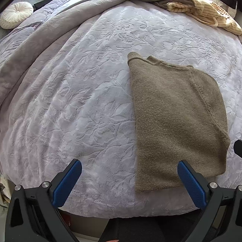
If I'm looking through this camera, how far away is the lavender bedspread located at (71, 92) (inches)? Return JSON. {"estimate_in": 10.9}
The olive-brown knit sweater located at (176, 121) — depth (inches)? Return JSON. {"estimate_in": 7.2}
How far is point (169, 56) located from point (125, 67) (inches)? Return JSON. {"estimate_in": 5.5}
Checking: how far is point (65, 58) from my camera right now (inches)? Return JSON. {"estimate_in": 11.9}
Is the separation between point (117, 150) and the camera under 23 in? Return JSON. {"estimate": true}
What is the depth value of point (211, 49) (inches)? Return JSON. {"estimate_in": 10.8}
